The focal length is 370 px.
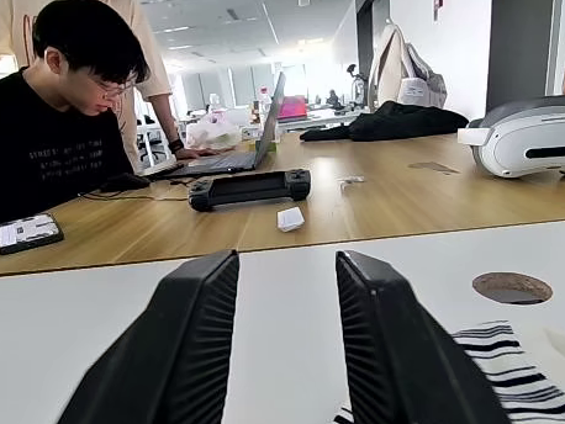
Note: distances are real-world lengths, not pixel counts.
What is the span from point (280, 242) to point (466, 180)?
30.3cm

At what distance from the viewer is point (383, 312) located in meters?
0.06

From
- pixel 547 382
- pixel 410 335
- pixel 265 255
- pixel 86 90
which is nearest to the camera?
pixel 410 335

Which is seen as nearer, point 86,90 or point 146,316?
point 146,316

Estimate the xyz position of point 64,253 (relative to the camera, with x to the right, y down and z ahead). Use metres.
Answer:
(-0.257, 0.050, 0.451)

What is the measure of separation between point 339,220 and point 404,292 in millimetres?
375

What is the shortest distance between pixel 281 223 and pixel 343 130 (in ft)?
2.94

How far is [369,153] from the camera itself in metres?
0.89

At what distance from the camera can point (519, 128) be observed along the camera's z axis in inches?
19.69

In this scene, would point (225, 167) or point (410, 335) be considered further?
point (225, 167)

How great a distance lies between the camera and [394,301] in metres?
0.07

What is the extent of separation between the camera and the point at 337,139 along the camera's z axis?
1.24m

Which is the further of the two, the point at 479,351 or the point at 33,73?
the point at 33,73

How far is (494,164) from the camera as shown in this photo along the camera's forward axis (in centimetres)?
52.7

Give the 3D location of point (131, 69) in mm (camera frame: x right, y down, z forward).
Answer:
(-320, -300, 838)

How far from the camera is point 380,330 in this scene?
0.06 m

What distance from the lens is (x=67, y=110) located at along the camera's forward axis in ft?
3.00

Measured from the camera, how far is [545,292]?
235 millimetres

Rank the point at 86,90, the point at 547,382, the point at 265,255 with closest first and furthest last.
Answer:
the point at 547,382 → the point at 265,255 → the point at 86,90

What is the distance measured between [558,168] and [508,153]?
6.6 centimetres

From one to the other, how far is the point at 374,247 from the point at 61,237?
40.5 centimetres

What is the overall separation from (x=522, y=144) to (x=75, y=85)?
0.83 m

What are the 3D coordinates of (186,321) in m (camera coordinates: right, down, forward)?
(-0.016, 0.019, 0.063)
